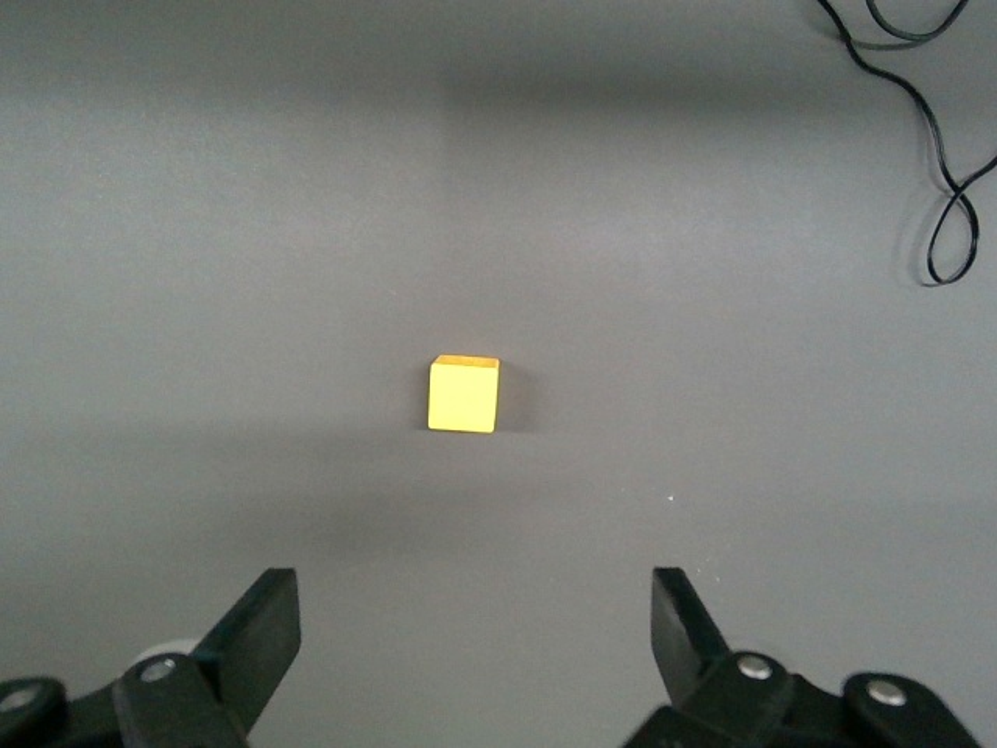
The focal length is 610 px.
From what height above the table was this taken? 19.2 inches
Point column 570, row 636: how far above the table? 0.0 inches
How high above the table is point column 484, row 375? 2.2 inches
